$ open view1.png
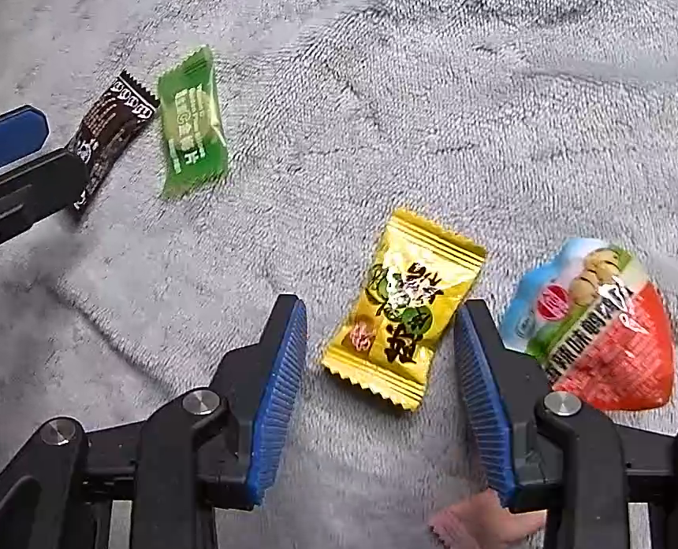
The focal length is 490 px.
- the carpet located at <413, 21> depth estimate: 14 cm
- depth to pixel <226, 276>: 15 cm
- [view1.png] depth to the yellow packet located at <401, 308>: 13 cm
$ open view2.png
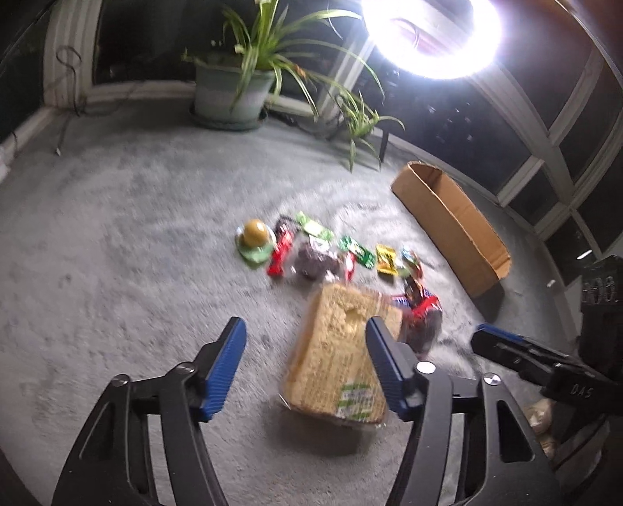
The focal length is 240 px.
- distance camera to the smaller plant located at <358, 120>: 38 cm
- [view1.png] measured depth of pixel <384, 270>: 13 cm
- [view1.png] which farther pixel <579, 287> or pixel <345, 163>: pixel <345, 163>
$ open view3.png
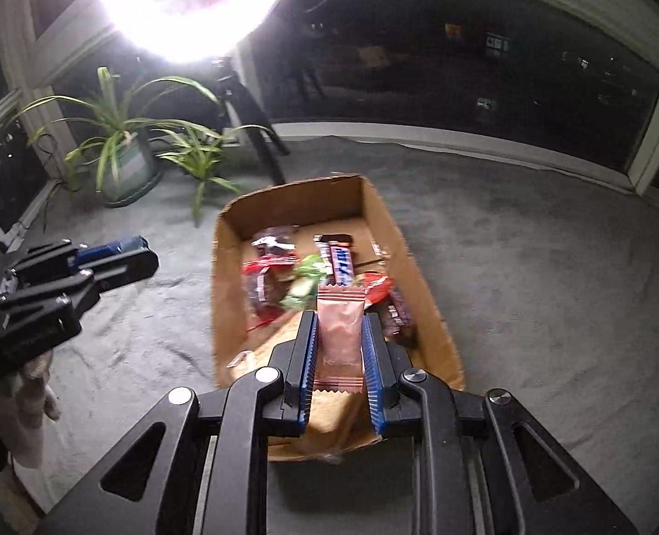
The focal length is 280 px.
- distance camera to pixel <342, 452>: 15 cm
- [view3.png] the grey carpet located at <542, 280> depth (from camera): 28 cm
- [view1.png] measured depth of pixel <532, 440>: 7 cm
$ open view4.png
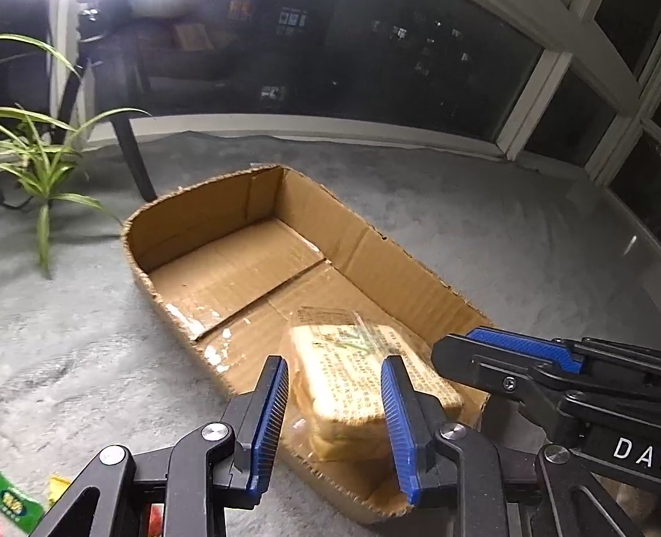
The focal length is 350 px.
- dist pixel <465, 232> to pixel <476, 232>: 2 cm
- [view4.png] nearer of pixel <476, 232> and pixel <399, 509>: pixel <399, 509>
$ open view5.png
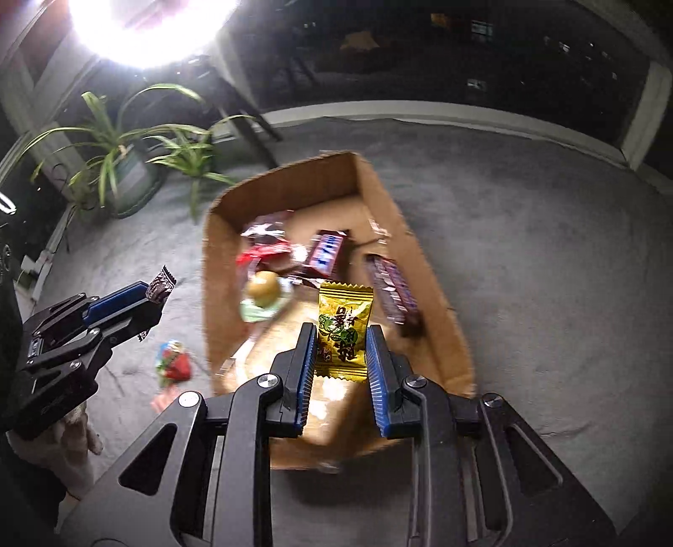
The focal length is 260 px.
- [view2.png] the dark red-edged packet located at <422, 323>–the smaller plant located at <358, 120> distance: 36 cm
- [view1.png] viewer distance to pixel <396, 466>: 13 cm
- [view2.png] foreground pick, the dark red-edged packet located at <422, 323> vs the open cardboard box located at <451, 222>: the dark red-edged packet
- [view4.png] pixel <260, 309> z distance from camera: 28 cm
